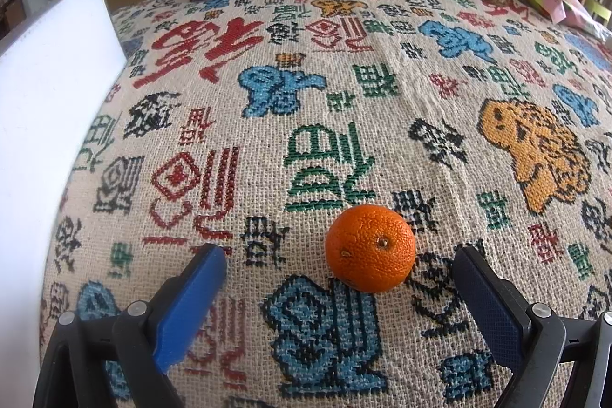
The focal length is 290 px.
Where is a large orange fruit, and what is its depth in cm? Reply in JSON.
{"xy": [370, 243], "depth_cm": 9.3}
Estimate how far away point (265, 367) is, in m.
0.085
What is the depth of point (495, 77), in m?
0.195
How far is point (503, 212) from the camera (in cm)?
12.7
